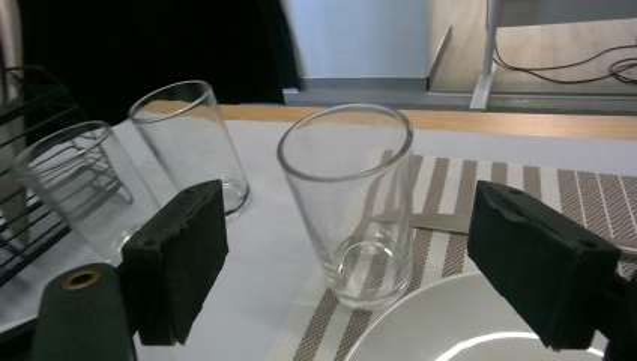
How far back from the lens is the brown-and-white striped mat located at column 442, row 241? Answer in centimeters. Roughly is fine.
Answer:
23
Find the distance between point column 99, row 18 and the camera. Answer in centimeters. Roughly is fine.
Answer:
113
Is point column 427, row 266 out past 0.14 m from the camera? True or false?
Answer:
True.
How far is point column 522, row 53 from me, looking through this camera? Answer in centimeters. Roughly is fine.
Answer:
179
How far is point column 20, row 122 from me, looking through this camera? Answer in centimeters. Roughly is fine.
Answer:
29
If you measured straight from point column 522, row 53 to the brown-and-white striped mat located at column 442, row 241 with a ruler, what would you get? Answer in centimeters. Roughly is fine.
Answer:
203
